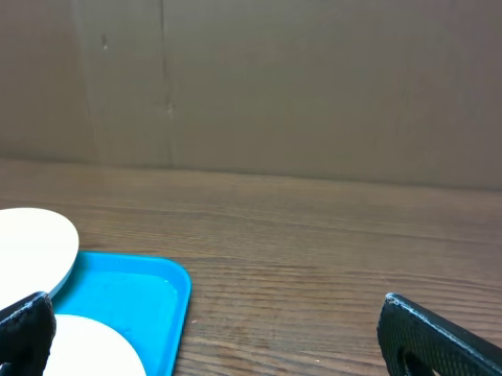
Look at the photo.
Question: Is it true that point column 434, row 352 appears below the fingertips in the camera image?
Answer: Yes.

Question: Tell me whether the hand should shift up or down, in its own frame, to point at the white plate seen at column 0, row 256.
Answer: Down.

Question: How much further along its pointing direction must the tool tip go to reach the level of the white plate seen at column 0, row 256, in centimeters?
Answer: 23.9 cm.

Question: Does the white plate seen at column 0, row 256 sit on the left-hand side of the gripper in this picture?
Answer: Yes

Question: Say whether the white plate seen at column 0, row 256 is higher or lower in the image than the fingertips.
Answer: Higher.

